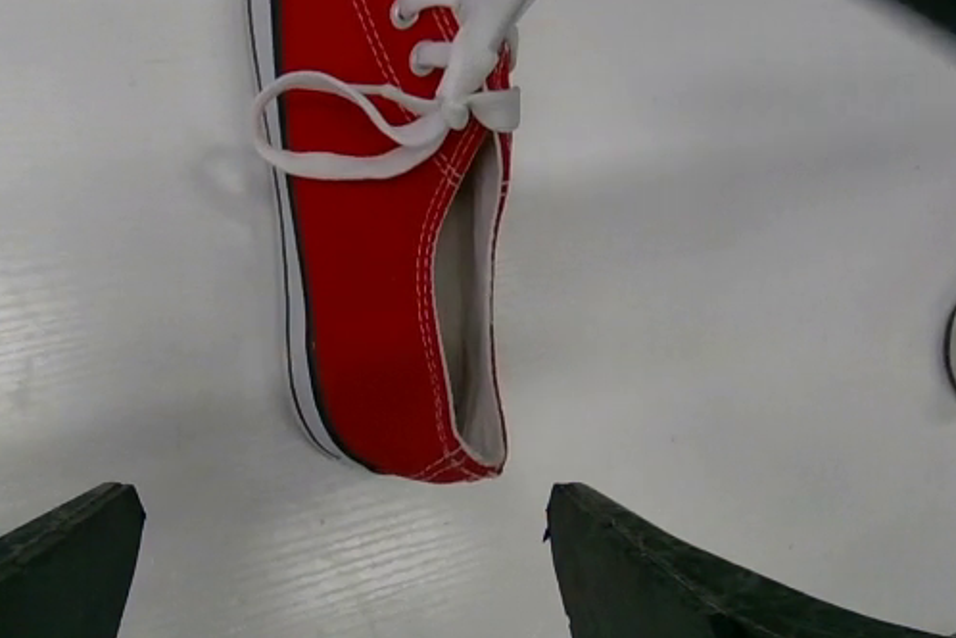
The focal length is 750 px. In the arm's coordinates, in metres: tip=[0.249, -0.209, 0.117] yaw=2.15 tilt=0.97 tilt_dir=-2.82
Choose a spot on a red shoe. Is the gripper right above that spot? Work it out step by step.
Red shoe: at (390, 162)
Going straight down, the gripper lands at: (239, 474)
Gap right in the image ≈ 0.032 m
Gap up in the image ≈ 0.090 m
Image right, in the arm's axes = (cos(yaw), sin(yaw)) = (cos(2.15), sin(2.15)) = (-0.547, 0.837)
Image up, in the arm's axes = (-sin(yaw), cos(yaw)) = (-0.837, -0.547)
Move = gap right × image right + gap up × image up = 0.032 × (-0.547, 0.837) + 0.090 × (-0.837, -0.547) = (-0.093, -0.022) m
New position = tip + move = (0.249, -0.209) + (-0.093, -0.022) = (0.156, -0.231) m
Distance to move = √((-0.093)² + (-0.022)²) = 0.096 m
Lined up (within 0.02 m)? 0.096 ≥ 0.02, so no
